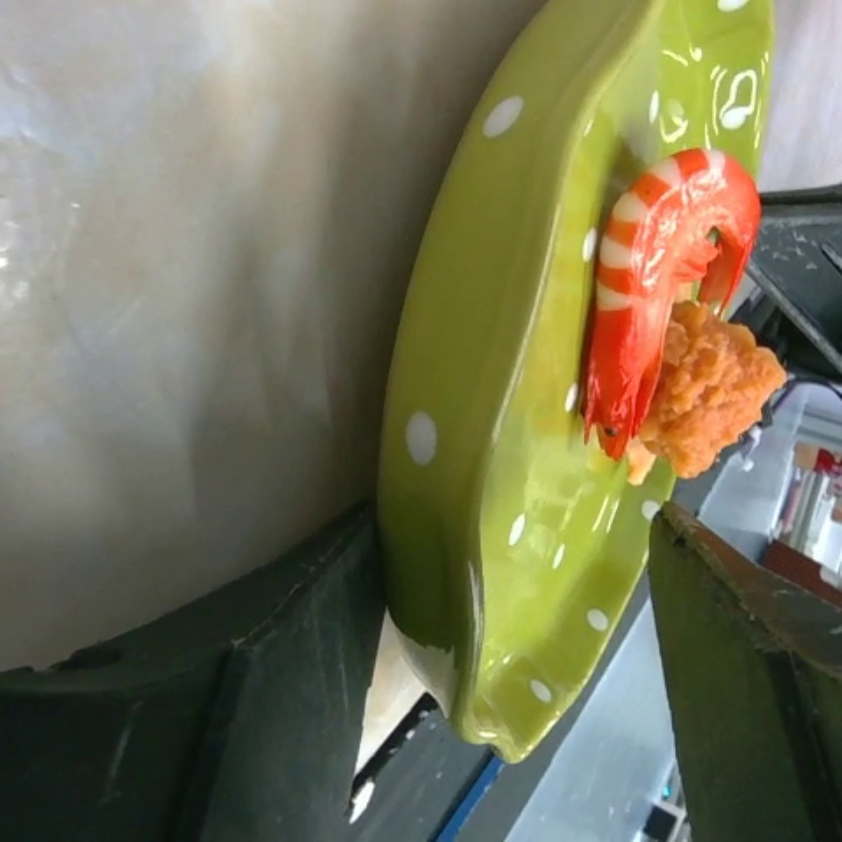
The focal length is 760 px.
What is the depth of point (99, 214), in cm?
8.4
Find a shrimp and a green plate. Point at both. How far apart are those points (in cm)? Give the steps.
Shrimp: pixel (690, 202), depth ~ 13.8 cm
Green plate: pixel (634, 78), depth ~ 12.3 cm
Gap in the image plane ~ 2.0 cm
Depth gap = 13.8 - 12.3 = 1.5 cm
Distance = sqrt(gap in the image plane**2 + depth gap**2) = sqrt(2.0**2 + 1.5**2) = 2.5 cm
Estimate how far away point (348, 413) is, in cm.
13.6
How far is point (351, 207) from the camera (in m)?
0.12
